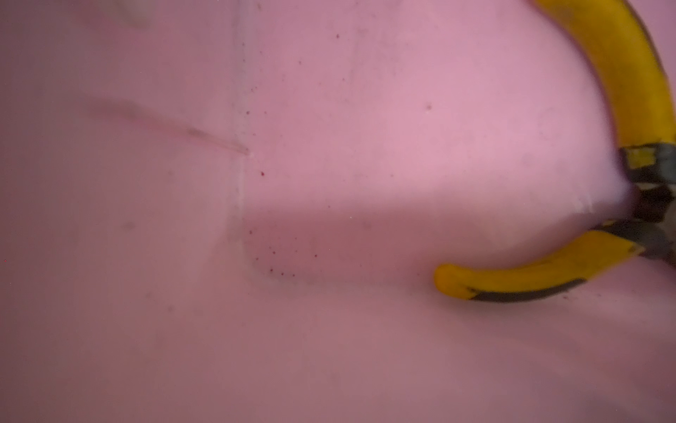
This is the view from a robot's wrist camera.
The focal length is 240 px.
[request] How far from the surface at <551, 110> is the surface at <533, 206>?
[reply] 3.8cm
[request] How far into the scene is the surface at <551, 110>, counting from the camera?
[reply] 9.9cm
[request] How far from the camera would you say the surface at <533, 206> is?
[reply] 10.5cm
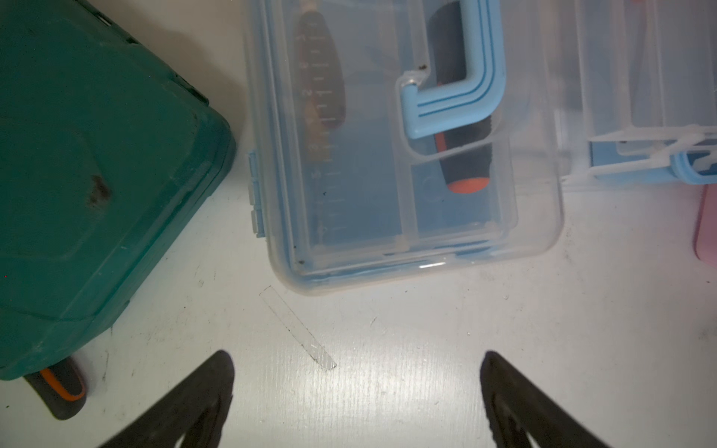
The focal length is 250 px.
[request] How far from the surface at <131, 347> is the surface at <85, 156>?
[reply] 14.1cm
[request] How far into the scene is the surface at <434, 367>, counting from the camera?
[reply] 24.3cm
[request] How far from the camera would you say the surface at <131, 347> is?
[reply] 20.0cm
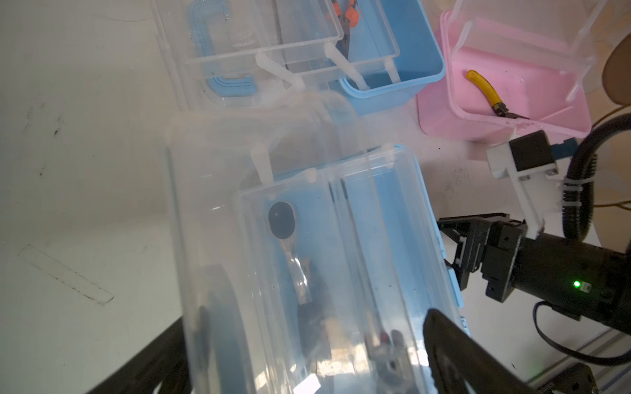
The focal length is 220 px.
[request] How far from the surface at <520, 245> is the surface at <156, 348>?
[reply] 26.7cm
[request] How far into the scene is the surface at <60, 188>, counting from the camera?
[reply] 22.5cm
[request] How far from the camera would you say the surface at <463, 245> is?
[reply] 21.4cm
